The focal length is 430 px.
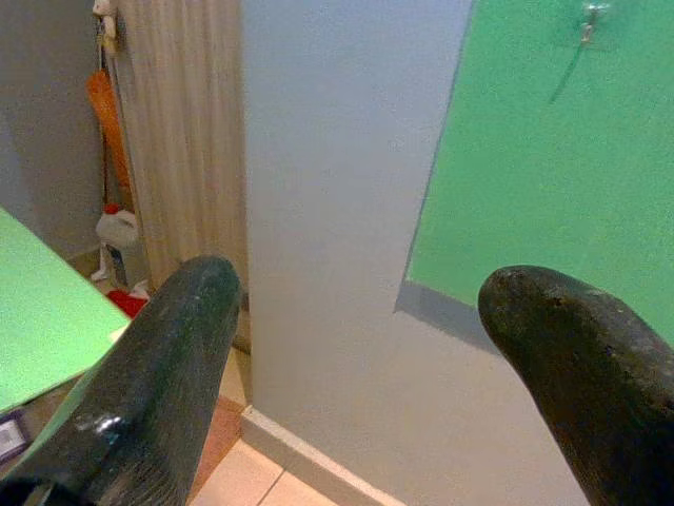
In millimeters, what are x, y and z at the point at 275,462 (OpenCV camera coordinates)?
(-127, 438, 880)

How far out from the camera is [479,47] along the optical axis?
0.387 metres

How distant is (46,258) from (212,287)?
544mm

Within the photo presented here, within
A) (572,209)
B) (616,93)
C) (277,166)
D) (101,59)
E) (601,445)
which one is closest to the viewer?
(601,445)

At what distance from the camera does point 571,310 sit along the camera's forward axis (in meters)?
0.074

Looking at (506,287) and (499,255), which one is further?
(499,255)

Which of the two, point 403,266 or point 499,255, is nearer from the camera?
point 499,255

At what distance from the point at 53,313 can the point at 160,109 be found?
23.09 inches

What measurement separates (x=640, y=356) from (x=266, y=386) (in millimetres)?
833

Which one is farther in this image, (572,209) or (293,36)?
(293,36)

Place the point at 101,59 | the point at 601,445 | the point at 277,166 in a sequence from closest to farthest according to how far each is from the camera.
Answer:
1. the point at 601,445
2. the point at 277,166
3. the point at 101,59

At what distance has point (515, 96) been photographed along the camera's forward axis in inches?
15.20

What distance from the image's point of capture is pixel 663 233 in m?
0.367

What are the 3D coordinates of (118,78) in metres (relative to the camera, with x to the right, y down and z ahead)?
(-0.471, -0.371, 0.914)

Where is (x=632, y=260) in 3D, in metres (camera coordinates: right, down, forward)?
(0.271, 0.009, 0.388)

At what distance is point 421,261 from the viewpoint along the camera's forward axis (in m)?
0.516

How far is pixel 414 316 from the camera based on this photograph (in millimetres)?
570

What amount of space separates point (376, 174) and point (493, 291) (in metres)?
0.425

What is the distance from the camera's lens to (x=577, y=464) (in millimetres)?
75

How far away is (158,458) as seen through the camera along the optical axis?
2.38 inches

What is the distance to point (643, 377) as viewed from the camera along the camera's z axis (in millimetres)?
60

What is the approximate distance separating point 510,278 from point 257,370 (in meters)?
0.798

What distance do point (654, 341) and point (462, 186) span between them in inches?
15.71
